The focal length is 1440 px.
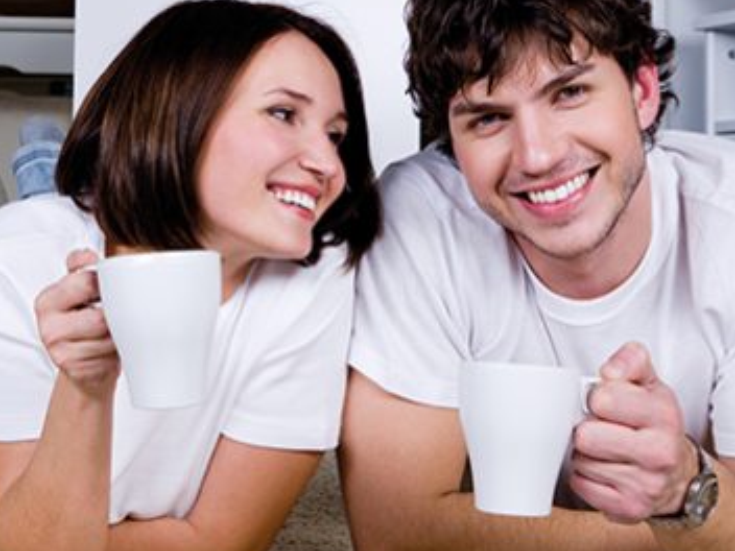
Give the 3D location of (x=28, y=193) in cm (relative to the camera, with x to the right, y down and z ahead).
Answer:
(-37, -9, 153)

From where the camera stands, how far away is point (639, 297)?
1.03 m

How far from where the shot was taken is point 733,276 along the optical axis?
1.00 meters

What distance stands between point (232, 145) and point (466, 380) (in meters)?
0.33

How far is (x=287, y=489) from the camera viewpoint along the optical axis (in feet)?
3.44

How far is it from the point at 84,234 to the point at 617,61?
388mm

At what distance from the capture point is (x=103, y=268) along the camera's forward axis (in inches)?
26.5

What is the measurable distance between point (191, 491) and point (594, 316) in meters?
0.32

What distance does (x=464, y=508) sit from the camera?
3.40 ft

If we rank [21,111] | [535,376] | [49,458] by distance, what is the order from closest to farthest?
[535,376] → [49,458] → [21,111]

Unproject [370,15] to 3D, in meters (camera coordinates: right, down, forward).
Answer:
(0.00, -0.33, 1.85)

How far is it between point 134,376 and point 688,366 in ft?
1.58

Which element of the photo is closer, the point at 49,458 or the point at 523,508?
the point at 523,508

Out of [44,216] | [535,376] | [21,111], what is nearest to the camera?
[535,376]

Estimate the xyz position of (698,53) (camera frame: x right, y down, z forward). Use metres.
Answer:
(0.49, -0.33, 2.21)

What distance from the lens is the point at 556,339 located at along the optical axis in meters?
1.05

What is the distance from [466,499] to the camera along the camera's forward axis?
41.0 inches

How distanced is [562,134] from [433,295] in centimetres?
17

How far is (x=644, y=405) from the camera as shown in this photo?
70 centimetres

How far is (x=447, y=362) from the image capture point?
104 centimetres

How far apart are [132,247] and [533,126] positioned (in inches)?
11.3

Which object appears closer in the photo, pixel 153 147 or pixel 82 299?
pixel 82 299

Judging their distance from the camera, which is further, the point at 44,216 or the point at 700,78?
the point at 700,78
